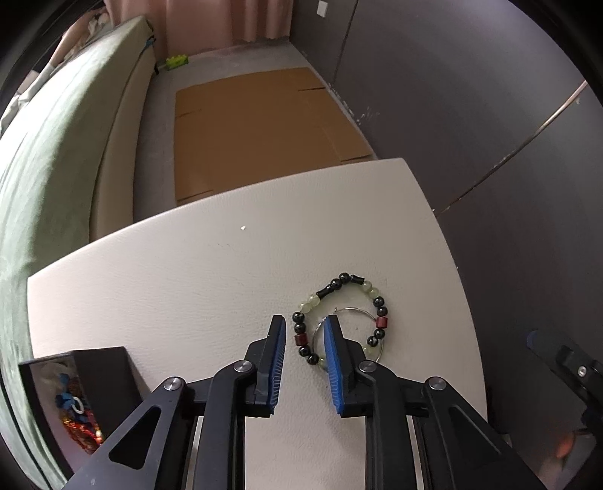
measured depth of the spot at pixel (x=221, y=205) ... 15.9 centimetres
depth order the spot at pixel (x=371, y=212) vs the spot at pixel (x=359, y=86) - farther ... the spot at pixel (x=359, y=86)
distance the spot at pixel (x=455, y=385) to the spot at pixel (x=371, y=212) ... 16.1 centimetres
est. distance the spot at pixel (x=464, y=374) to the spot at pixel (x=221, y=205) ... 23.8 centimetres
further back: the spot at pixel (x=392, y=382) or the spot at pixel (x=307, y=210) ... the spot at pixel (x=307, y=210)
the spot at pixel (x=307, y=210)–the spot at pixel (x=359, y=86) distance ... 79.1 centimetres
